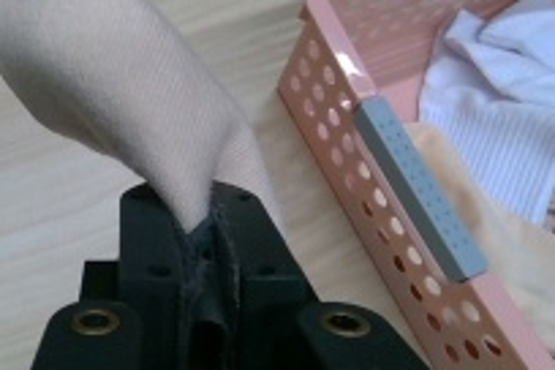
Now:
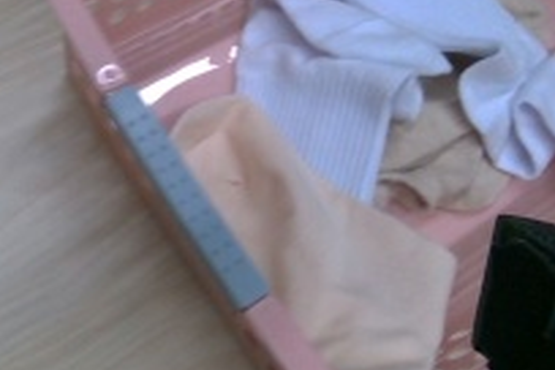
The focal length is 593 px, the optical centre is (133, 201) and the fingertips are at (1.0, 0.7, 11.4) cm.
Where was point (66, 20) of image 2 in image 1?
[328, 41]
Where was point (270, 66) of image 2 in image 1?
[453, 103]
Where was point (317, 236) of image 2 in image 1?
[500, 244]
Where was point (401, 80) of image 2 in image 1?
out of view
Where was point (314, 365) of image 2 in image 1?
[525, 332]
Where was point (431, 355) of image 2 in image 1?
out of view
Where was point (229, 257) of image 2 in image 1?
[457, 236]
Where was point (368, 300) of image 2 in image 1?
[547, 301]
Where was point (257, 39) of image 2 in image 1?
[440, 80]
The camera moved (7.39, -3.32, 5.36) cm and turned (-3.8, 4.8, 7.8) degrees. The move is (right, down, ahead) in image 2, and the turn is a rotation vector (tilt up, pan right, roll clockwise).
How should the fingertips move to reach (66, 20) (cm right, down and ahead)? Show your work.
Same point in image 1: (328, 41)
Lens distortion: small
With the camera's turn undone = (328, 41) rotated by (3.8, -4.8, -7.8) degrees = (252, -20)
Shift in x = 252 − 66 = 186 px
Pixels from centre = 252 − 133 = 119 px
Depth = (focal length × move right − pixels from centre × move ahead) / shift = (593 × 7.39 − 119 × 5.36) / 186 = (4382.27 − 637.84) / 186 = 3744.43 / 186 = 20.1 cm
Right of the camera = (x − centre x) × depth / focal length = (66 − 133) × 20.1 / 593 = -2.3 cm
Down from the camera = (y − centre y) × depth / focal length = (20 − 201) × 20.1 / 593 = -6.1 cm
From the fingertips = (right, down, depth) − fingertips = (-2.3, -6.1, 20.1) − (1.0, 0.7, 11.4) = (-3.3, -6.8, 8.7) cm
Between the fingers? no
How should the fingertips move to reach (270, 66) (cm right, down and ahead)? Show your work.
Same point in image 1: (453, 103)
Lens distortion: small
With the camera's turn undone = (453, 103) rotated by (3.8, -4.8, -7.8) degrees = (378, 28)
Shift in x = 378 − 270 = 108 px
Pixels from centre = 378 − 133 = 245 px
Depth = (focal length × move right − pixels from centre × move ahead) / shift = (593 × 7.39 − 245 × 5.36) / 108 = (4382.27 − 1313.2) / 108 = 3069.07 / 108 = 28.4 cm
Right of the camera = (x − centre x) × depth / focal length = (270 − 133) × 28.4 / 593 = 6.6 cm
Down from the camera = (y − centre y) × depth / focal length = (66 − 201) × 28.4 / 593 = -6.5 cm
From the fingertips = (right, down, depth) − fingertips = (6.6, -6.5, 28.4) − (1.0, 0.7, 11.4) = (5.6, -7.2, 17.0) cm
Between the fingers? no
